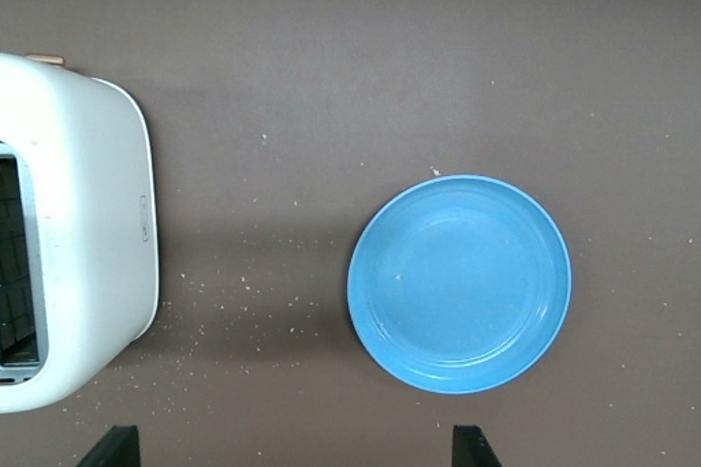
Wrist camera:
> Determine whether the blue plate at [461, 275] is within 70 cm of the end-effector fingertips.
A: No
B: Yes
B
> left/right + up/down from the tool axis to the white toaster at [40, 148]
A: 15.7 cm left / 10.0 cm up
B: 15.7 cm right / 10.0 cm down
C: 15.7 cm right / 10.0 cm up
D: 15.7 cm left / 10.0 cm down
A
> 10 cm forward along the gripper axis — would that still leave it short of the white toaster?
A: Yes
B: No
A
